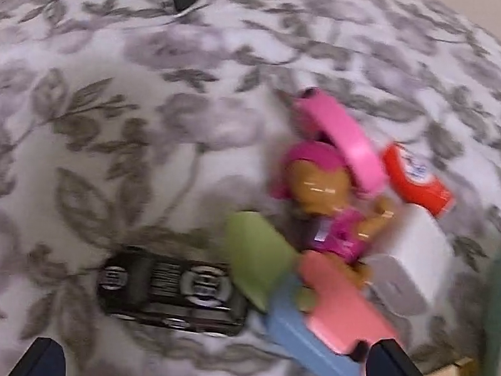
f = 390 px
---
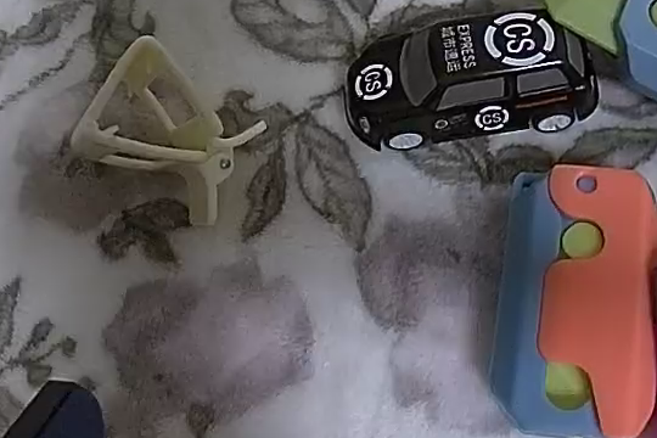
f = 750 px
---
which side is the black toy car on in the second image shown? right
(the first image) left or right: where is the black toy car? left
